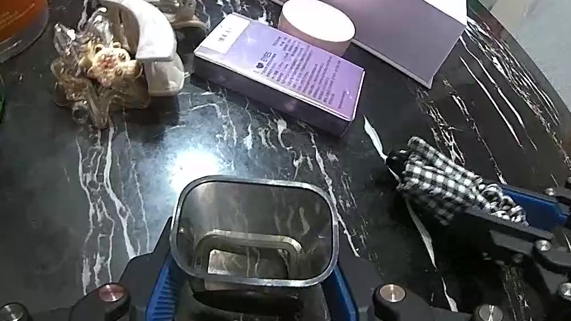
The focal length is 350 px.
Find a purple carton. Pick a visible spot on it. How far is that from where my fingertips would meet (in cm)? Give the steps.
Where the fingertips would meet: at (247, 227), depth ~ 13.1 cm
Purple carton: at (244, 55), depth ~ 18.2 cm
Ahead = object depth - fingertip depth = 18.2 - 13.1 = 5.1 cm
Right of the fingertips ~ -0.2 cm
Down from the fingertips ~ -7.9 cm
Total distance = sqrt(ahead**2 + right**2 + down**2) = sqrt(5.1**2 + (-0.2)**2 + (-7.9)**2) = 9.4 cm
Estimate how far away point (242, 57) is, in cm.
18.1
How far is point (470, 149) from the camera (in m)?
0.20
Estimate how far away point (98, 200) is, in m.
0.13
